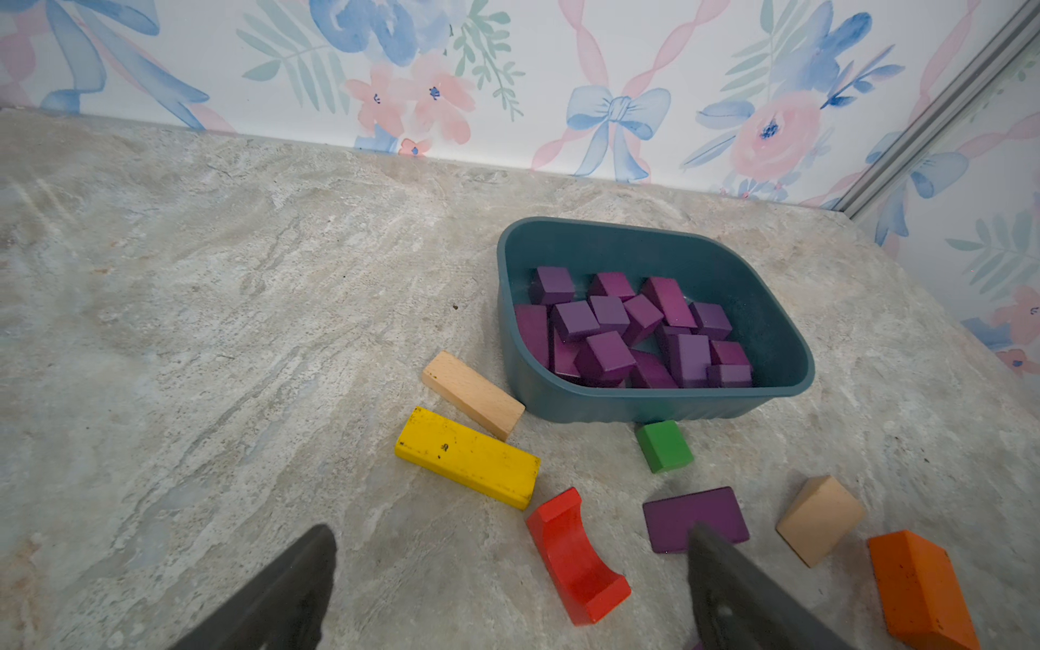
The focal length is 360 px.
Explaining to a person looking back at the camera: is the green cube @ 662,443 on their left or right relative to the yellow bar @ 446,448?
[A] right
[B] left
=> [B] left
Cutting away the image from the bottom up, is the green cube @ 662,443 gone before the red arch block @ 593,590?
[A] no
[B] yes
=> [A] no
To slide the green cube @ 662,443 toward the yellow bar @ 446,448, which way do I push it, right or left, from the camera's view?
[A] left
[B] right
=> [A] left
